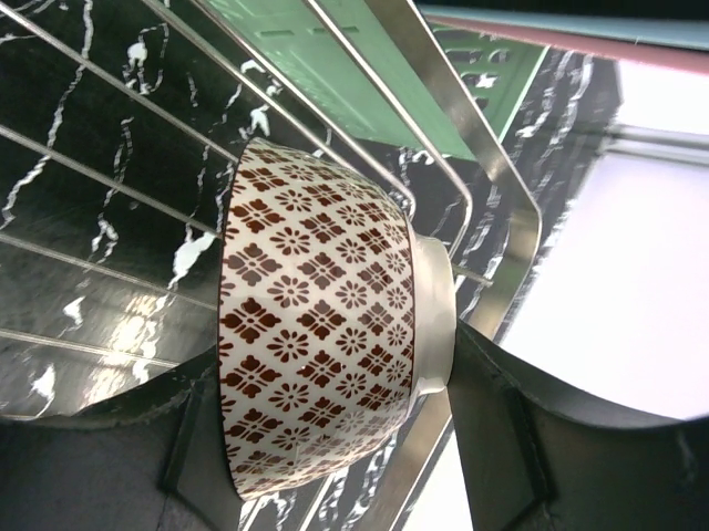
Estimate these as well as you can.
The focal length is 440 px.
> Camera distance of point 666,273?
0.491 metres
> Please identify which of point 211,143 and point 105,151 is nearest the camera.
point 105,151
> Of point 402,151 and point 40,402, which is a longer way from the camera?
point 402,151
